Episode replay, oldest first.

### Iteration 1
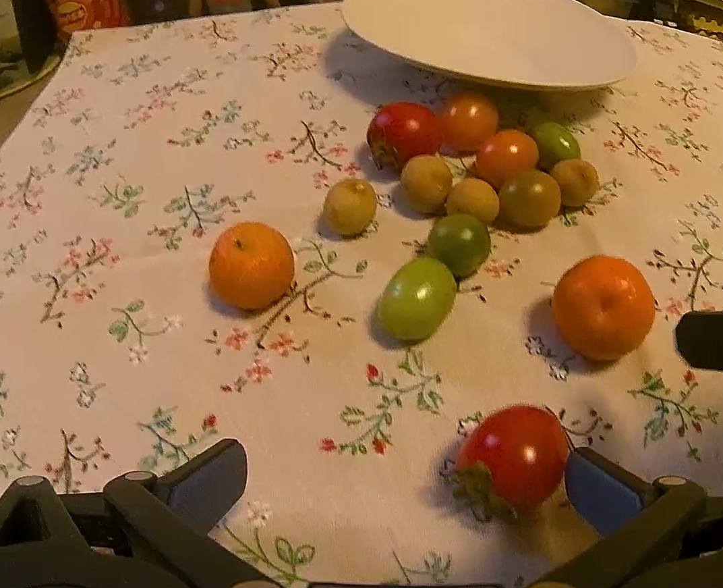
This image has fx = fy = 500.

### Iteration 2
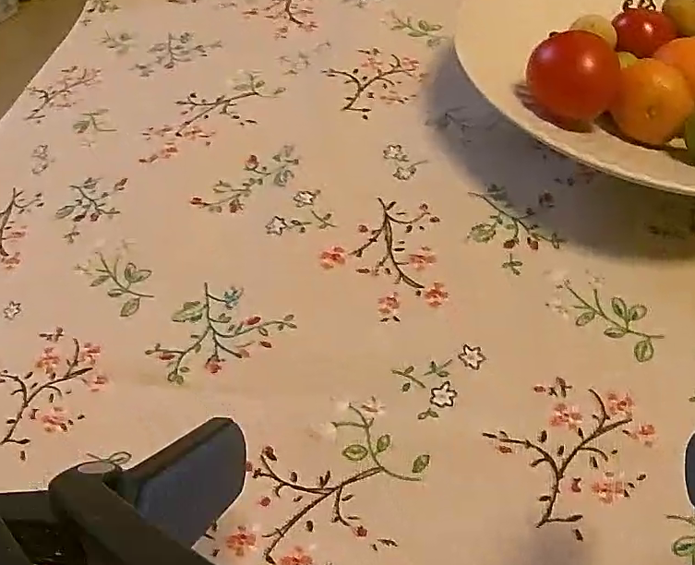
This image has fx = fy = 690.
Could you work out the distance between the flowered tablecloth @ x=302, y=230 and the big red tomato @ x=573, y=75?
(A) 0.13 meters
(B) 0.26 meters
A

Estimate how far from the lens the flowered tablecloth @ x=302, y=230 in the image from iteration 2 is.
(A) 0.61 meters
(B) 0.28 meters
B

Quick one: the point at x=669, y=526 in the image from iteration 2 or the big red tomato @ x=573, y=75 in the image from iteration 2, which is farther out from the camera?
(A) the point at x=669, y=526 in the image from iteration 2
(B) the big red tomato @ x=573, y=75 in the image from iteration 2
B

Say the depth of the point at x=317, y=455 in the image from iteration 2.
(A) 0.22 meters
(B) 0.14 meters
A

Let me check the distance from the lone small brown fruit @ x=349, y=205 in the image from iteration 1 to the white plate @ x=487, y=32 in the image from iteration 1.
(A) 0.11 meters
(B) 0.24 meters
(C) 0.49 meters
B

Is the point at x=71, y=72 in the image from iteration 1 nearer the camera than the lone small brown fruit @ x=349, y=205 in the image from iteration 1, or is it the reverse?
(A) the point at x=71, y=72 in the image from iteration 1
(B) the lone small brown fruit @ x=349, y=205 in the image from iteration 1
B

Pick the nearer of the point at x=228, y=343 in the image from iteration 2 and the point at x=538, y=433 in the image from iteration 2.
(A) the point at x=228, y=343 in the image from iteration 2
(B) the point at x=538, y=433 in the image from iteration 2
B

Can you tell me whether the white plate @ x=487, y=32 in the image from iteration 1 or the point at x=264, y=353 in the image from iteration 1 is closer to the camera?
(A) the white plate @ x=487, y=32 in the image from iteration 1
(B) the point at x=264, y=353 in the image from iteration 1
B

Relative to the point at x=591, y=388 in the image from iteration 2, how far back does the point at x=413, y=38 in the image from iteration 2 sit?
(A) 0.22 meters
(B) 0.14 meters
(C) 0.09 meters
B

